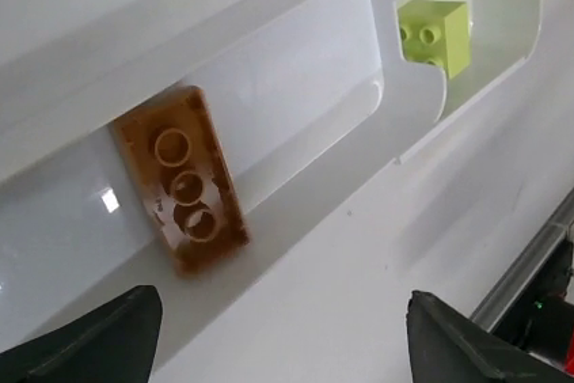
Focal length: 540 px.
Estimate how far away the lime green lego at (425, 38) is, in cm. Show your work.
Physical size ≈ 3.3 cm
Endpoints: (402, 38), (468, 38)
Size in the image = 468 − 402 = 66 px
Distance from the camera = focal length × physical size ÷ size in the image = 540 × 3.3 ÷ 66 = 27.0 cm
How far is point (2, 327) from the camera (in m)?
0.173
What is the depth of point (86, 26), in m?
0.162
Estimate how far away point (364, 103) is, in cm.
26.8
